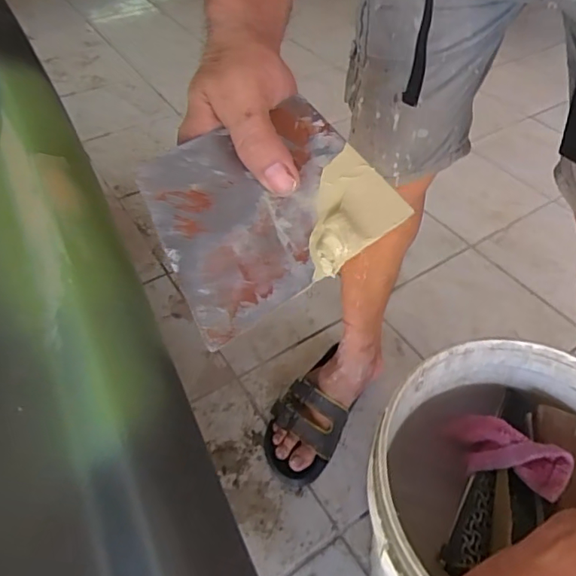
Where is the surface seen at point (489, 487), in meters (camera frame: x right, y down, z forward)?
(0.209, 0.202, 0.560)

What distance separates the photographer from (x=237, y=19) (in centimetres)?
29.7

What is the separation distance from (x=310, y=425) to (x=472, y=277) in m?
0.523

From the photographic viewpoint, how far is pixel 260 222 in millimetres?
274

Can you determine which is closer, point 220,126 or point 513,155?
point 220,126

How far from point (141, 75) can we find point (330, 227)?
5.790ft

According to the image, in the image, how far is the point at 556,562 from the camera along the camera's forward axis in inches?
6.64

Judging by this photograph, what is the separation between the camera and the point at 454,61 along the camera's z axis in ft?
1.693

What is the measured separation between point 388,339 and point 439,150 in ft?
1.606

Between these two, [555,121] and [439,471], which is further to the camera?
[555,121]

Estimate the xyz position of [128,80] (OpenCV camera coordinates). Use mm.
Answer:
(-535, -701, 1705)

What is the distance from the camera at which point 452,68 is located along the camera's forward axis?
51.9 centimetres

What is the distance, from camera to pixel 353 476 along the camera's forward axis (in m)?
0.832

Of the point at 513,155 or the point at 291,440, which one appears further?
the point at 513,155

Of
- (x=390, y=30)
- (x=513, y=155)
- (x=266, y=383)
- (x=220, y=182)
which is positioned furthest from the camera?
(x=513, y=155)

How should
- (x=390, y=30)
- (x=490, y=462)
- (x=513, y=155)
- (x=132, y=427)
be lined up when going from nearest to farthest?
1. (x=132, y=427)
2. (x=390, y=30)
3. (x=490, y=462)
4. (x=513, y=155)

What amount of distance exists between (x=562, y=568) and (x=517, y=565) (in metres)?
0.013

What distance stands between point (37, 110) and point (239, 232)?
19.9 centimetres

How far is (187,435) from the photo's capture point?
9.77 inches

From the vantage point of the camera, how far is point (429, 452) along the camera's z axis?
2.017ft

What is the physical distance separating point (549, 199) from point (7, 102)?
49.20 inches

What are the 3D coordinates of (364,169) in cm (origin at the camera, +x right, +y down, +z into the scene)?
(4.6, -7.2, 30.5)

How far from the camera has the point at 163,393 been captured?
25.0 centimetres
